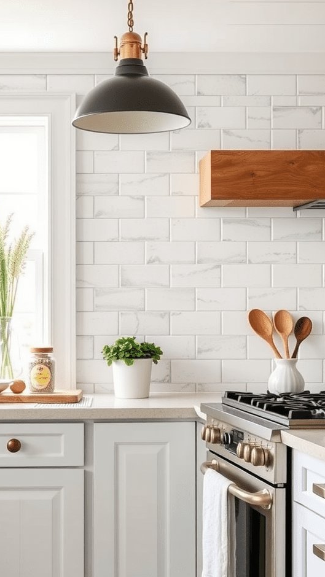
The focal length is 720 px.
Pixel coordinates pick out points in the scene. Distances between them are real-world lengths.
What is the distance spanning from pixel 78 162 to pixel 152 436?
4.30 ft

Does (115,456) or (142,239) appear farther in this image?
(142,239)

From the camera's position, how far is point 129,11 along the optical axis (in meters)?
2.32

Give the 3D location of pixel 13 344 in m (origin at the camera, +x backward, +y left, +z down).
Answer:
(-3.21, 0.66, 0.25)

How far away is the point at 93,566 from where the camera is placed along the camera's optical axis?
276cm

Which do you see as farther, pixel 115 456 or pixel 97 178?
pixel 97 178

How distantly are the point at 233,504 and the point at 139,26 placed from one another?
6.28 ft

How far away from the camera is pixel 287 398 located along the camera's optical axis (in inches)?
99.6

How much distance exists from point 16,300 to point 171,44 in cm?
137

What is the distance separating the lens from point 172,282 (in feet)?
10.9

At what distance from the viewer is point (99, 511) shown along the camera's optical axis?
9.05ft

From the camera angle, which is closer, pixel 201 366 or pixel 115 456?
pixel 115 456

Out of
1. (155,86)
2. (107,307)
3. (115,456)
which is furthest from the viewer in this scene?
(107,307)

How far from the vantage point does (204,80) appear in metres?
3.35

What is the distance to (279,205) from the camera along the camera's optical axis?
10.7ft

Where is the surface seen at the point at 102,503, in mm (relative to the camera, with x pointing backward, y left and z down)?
(-2759, 229, 818)

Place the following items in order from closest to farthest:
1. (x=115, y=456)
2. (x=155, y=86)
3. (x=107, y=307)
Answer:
(x=155, y=86)
(x=115, y=456)
(x=107, y=307)

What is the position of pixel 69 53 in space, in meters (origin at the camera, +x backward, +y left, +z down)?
(-3.31, 0.42, -1.08)

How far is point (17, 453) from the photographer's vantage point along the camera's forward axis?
2.74 meters

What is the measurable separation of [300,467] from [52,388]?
1390 mm

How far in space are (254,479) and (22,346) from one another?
156 centimetres

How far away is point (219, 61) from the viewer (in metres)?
3.34

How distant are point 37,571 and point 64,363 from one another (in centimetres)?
91
